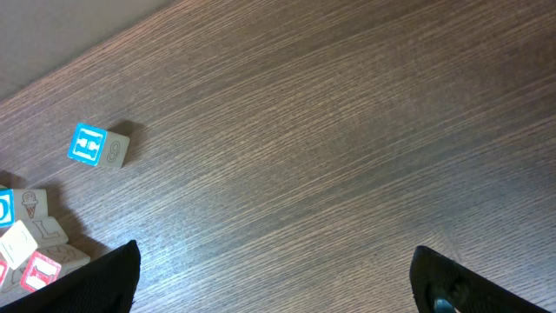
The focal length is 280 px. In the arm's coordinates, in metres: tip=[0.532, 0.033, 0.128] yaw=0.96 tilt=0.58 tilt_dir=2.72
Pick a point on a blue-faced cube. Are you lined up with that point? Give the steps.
Blue-faced cube: pixel (99, 146)
Where the gripper would land: (296, 223)
Offset right in the image ≈ -0.158 m
Offset up in the image ≈ 0.060 m
Image right, in the arm's axes = (cos(yaw), sin(yaw)) = (cos(0.96), sin(0.96)) = (0.574, 0.819)
Image up, in the arm's axes = (-sin(yaw), cos(yaw)) = (-0.819, 0.574)
Move = offset right · image right + offset up · image up = -0.158 · (0.574, 0.819) + 0.060 · (-0.819, 0.574) = (-0.140, -0.095) m
Goal = tip + move = (0.532, 0.033) + (-0.140, -0.095) = (0.392, -0.062) m
Length of the move = √((-0.140)² + (-0.095)²) = 0.169 m
Lined up (within 0.02 m)? 0.169 ≥ 0.02, so no
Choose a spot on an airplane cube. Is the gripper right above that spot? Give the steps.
Airplane cube: pixel (55, 261)
Where the gripper would land: (296, 223)
Offset right in the image ≈ -0.192 m
Offset up in the image ≈ -0.032 m
Image right, in the arm's axes = (cos(yaw), sin(yaw)) = (cos(0.96), sin(0.96)) = (0.574, 0.819)
Image up, in the arm's axes = (-sin(yaw), cos(yaw)) = (-0.819, 0.574)
Move = offset right · image right + offset up · image up = -0.192 · (0.574, 0.819) + (-0.032) · (-0.819, 0.574) = (-0.084, -0.176) m
Goal = tip + move = (0.532, 0.033) + (-0.084, -0.176) = (0.448, -0.143) m
Length of the move = √((-0.084)² + (-0.176)²) = 0.195 m
Lined up (within 0.02 m)? 0.195 ≥ 0.02, so no
